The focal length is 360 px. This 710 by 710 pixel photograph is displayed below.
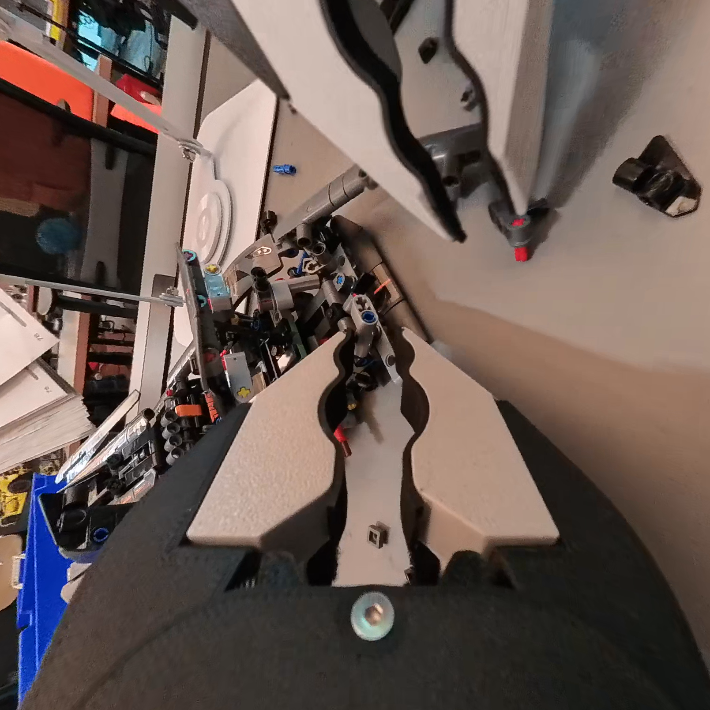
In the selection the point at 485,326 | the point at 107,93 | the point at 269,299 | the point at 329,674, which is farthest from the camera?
the point at 107,93

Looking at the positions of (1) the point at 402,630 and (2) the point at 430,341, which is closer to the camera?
(1) the point at 402,630

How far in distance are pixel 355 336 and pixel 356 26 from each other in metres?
0.09

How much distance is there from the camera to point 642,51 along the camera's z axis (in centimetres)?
10.5

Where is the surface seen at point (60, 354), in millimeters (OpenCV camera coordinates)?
(-1374, 5, 1760)

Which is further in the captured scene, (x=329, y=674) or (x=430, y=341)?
(x=430, y=341)

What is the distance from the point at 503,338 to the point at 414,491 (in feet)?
0.27

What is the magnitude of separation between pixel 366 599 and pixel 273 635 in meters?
0.01

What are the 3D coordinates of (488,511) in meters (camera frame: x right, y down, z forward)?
(0.026, 0.030, 0.065)

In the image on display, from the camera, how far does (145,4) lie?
2.79 metres

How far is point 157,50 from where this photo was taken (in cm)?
345.2

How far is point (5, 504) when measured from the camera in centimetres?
145.9

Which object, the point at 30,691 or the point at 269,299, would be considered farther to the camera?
the point at 269,299

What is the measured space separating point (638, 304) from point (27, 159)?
52.09 inches

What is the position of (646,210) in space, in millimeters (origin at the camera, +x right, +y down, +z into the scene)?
(86, -42, 101)

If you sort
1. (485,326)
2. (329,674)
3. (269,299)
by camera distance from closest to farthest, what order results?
1. (329,674)
2. (485,326)
3. (269,299)

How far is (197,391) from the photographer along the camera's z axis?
0.793ft

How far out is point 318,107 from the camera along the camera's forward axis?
101mm

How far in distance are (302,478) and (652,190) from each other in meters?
0.12

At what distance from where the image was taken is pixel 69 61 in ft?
0.82

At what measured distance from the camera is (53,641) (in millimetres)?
51

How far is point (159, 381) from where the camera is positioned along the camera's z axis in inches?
17.52

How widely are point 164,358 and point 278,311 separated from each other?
1.070 feet
